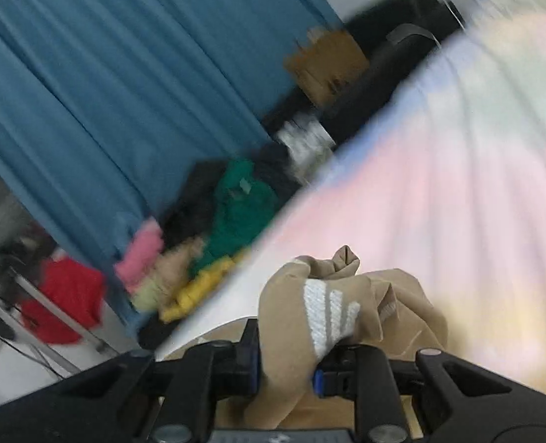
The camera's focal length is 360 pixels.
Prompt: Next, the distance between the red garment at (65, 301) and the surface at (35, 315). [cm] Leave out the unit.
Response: 12

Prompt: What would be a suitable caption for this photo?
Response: A gripper handles a bunched-up tan cloth.

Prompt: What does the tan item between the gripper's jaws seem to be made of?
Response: It seems to be made of soft fabric.

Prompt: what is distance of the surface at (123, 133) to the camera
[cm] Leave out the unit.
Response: 132

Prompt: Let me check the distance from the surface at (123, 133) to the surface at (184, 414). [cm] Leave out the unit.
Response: 143

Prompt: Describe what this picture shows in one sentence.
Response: A black gripper is at a crumpled tan piece of fabric on a pale, pastel-coloured surface, with a blurry blue curtain and a pile of colourful cloth items in the background.

